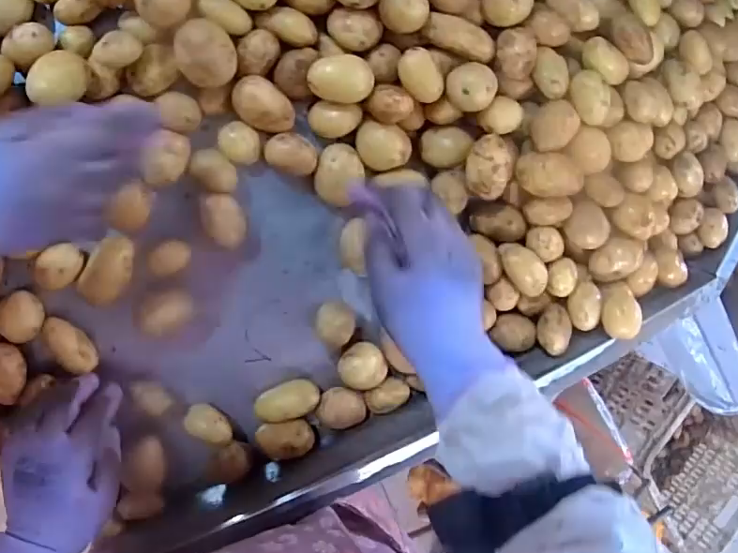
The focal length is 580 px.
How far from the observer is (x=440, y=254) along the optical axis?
1.250 feet

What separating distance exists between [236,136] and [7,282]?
22.5 cm

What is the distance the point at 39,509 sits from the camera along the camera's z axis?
337 mm

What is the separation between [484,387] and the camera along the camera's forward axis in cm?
36.6

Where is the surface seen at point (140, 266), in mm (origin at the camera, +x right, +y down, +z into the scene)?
(-187, -13, 452)

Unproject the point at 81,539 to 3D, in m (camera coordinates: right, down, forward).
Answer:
(-0.207, 0.190, 0.349)

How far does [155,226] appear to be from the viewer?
1.503 ft

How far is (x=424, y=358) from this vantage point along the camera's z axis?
384 millimetres

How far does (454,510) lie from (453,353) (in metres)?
0.103

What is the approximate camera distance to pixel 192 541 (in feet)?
1.444

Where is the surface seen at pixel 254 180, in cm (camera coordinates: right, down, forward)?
(-9.1, -8.1, 46.8)

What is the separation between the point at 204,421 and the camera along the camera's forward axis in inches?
18.17

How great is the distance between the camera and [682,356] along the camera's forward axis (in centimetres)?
71.9

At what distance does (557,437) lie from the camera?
355 mm

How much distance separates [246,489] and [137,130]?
342mm

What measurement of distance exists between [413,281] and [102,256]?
23.4 cm
